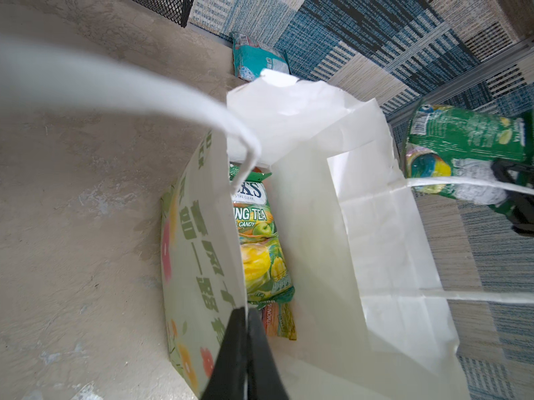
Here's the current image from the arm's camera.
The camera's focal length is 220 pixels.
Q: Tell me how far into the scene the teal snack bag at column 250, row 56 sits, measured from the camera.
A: 472 mm
